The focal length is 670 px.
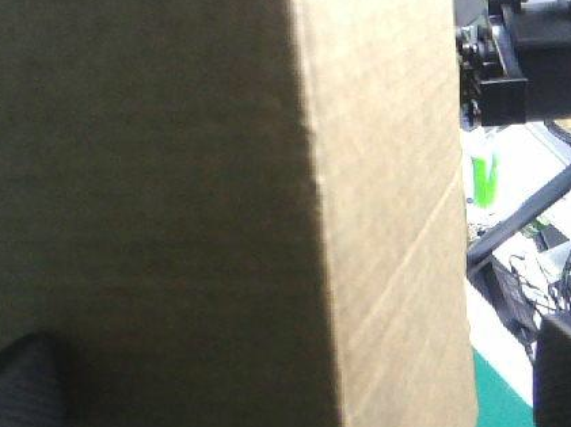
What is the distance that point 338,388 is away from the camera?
10.4 cm

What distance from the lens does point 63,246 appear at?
0.111 metres

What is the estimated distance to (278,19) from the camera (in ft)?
0.287

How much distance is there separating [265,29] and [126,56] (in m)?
0.022

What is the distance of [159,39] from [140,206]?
0.085 ft

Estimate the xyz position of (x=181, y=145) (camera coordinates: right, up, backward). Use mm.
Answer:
(-15, 10, -98)

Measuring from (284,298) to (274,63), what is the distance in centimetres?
3.5

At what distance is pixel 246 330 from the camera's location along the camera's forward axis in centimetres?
10.5

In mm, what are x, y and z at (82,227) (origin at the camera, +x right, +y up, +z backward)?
(-33, -2, -109)

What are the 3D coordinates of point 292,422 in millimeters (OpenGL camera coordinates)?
(1, -33, -107)

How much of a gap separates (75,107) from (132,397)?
51 mm

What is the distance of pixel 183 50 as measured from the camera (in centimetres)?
9.3

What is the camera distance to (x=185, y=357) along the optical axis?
11.0cm

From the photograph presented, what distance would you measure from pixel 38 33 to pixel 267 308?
0.054 m

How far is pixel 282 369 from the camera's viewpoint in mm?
105

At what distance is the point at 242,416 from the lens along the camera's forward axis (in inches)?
4.35

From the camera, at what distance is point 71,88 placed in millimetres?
101
